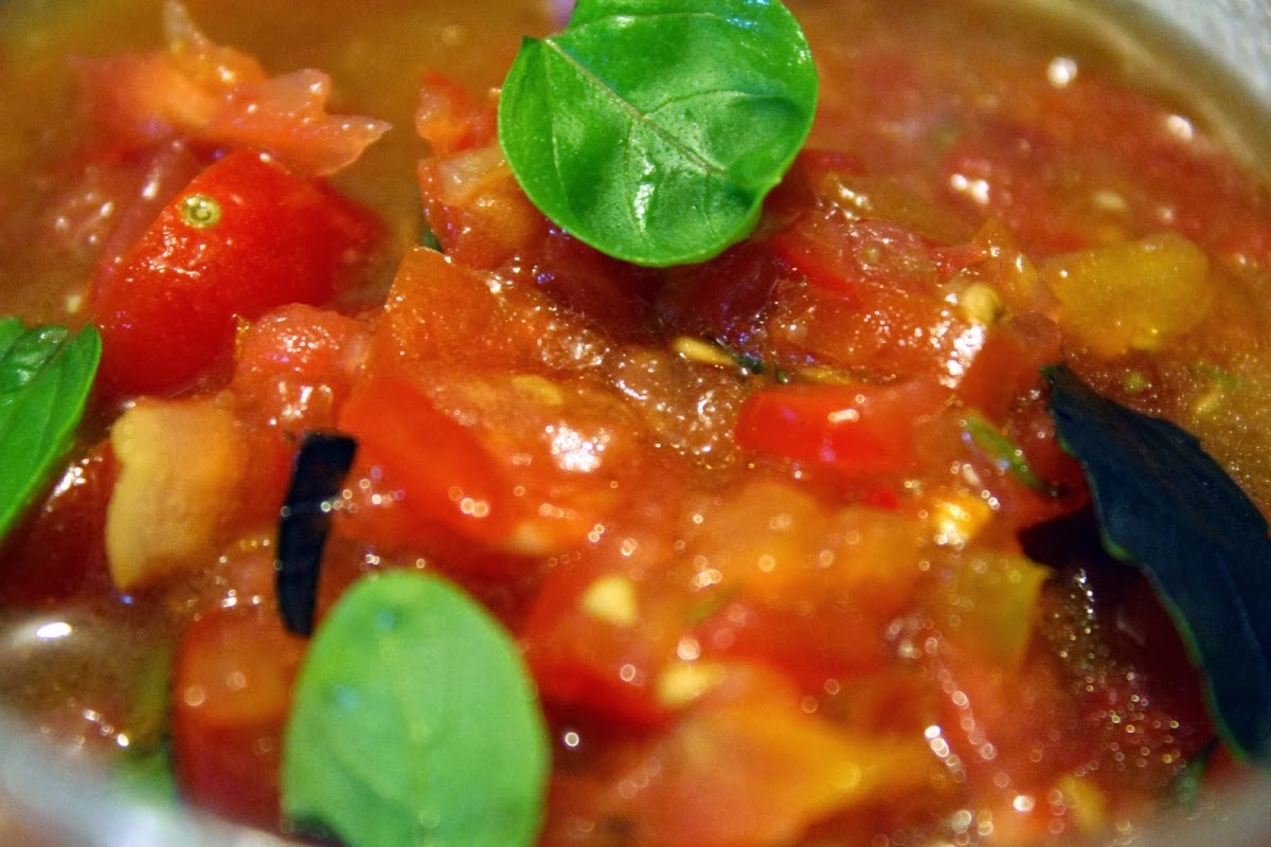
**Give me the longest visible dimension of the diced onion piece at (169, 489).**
1.3 centimetres

